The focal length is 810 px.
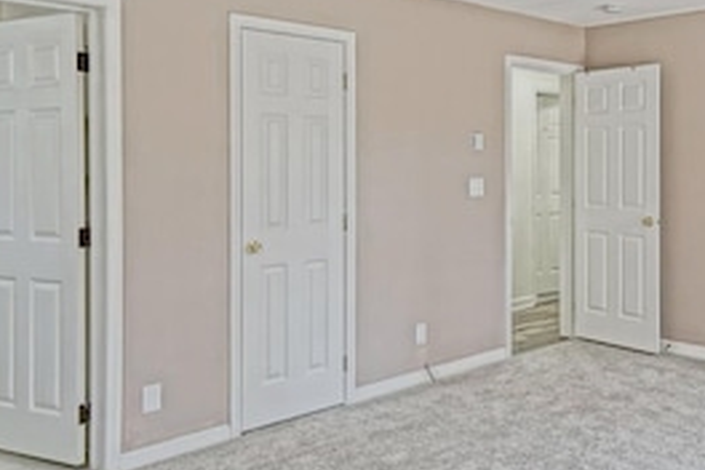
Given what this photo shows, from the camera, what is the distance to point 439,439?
13.4 feet

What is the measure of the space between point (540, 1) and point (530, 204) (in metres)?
3.01

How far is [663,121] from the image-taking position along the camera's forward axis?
5427 mm

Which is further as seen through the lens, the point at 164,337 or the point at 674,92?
the point at 674,92

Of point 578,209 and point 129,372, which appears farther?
point 578,209

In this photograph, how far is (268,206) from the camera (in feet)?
14.5

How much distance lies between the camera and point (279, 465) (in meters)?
3.89

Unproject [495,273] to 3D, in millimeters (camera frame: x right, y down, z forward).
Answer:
(1001, 265, 5509)

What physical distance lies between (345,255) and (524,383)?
1.38 m

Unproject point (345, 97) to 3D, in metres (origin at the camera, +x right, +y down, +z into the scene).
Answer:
(-0.01, -0.79, 4.67)

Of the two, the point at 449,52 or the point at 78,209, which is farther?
the point at 449,52

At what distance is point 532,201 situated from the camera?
780 centimetres

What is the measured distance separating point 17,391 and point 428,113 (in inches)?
103

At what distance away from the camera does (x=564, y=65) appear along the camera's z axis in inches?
229

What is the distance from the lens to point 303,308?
4588 millimetres

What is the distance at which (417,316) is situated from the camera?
510 centimetres

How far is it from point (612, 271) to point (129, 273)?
3364mm

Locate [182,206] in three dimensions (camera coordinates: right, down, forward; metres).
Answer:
(-0.77, -0.15, 4.14)

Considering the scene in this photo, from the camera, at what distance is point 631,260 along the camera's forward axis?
557 cm

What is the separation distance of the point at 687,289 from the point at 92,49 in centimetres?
397

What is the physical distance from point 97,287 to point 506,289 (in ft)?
8.91
